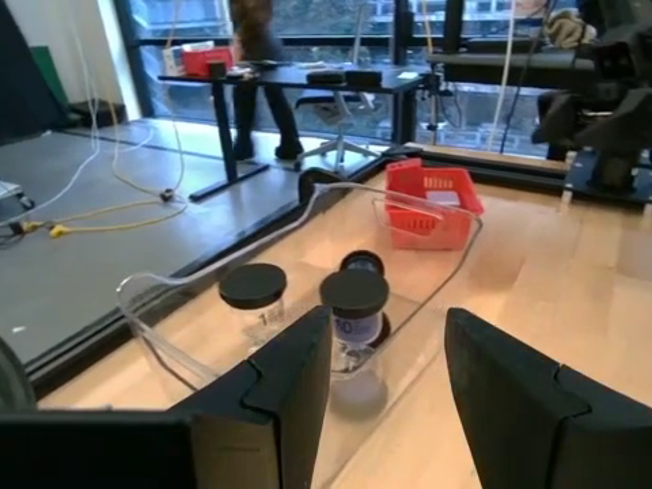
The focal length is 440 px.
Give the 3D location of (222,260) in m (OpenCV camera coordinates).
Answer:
(-0.120, 0.018, 0.516)

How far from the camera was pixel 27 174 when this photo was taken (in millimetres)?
3575

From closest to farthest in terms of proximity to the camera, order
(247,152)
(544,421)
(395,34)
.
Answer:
(544,421) < (395,34) < (247,152)

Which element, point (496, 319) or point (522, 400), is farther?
point (496, 319)

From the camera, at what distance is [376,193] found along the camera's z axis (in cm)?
70.6

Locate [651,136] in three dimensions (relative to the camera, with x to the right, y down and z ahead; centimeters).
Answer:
(31.8, -10.6, 41.3)

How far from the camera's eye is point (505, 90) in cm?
104.1

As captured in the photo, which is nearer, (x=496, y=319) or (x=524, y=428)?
(x=524, y=428)

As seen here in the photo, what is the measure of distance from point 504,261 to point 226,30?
432.2 cm

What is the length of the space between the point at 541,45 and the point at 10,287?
241.0 cm

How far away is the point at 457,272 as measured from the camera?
489 millimetres

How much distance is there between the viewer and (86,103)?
4708 mm

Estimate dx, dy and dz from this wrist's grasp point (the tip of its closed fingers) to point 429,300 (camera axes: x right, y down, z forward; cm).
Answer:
(9.1, 3.8, 33.7)

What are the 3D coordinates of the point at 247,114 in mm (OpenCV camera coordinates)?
(-643, -1073, 3683)

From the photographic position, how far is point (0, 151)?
419.2cm

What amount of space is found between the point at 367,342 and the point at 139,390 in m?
0.20

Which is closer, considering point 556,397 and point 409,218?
point 556,397

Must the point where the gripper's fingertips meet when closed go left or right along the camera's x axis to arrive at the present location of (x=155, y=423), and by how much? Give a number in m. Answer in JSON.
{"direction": "left", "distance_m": 0.029}

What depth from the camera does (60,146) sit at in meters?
4.28

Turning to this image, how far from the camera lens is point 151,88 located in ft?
15.78

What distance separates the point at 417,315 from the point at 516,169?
1.396 feet

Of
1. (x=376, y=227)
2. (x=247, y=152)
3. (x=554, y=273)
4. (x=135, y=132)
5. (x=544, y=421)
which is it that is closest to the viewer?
(x=544, y=421)

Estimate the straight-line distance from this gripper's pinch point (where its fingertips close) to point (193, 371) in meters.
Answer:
0.31

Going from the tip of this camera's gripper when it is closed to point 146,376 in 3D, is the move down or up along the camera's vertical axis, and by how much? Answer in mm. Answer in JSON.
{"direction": "down", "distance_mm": 91}

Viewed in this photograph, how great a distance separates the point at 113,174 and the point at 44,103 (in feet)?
5.37

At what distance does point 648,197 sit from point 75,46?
5242 millimetres

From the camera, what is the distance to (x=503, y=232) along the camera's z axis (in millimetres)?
566
